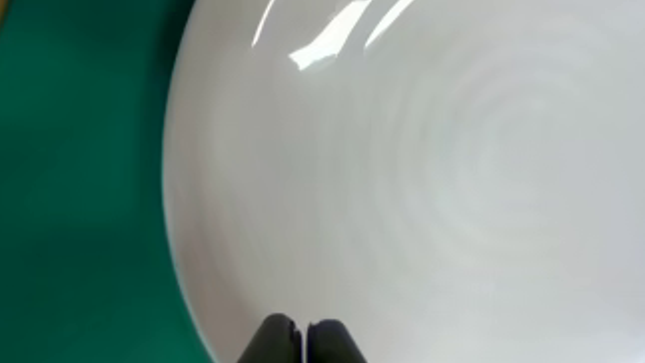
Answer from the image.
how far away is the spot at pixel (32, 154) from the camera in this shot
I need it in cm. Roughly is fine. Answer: 15 cm
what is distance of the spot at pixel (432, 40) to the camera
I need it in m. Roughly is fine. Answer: 0.15 m
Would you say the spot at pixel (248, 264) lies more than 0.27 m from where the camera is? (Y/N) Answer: N
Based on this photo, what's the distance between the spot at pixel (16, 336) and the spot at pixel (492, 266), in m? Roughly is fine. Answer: 0.12 m
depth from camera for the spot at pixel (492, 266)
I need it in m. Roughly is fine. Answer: 0.17 m
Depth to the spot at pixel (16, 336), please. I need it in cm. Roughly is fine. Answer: 16 cm
